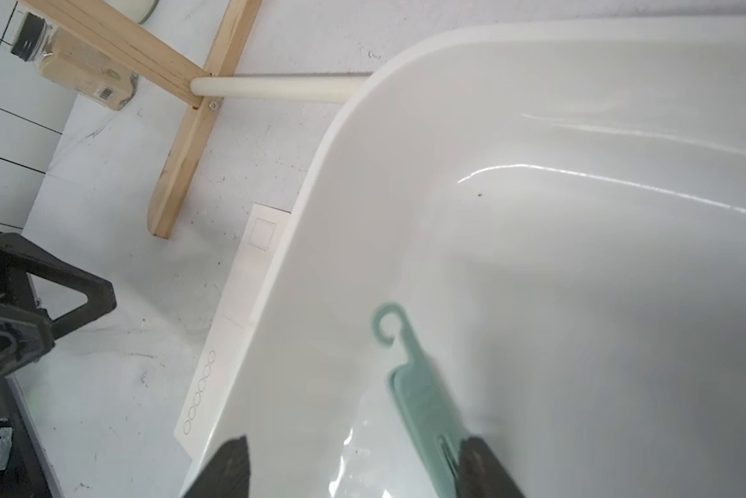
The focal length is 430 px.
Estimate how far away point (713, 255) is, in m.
0.12
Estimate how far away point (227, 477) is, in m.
0.08
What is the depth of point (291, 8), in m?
0.32
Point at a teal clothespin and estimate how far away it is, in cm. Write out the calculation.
Pixel: (422, 401)
Edges: (405, 425), (452, 402)
Size in the image = √((452 − 405)² + (425 − 402)²) = 52 px
Real size ≈ 2.0 cm
Depth = focal length × real size ÷ size in the image = 430 × 2.0 ÷ 52 = 16.5 cm
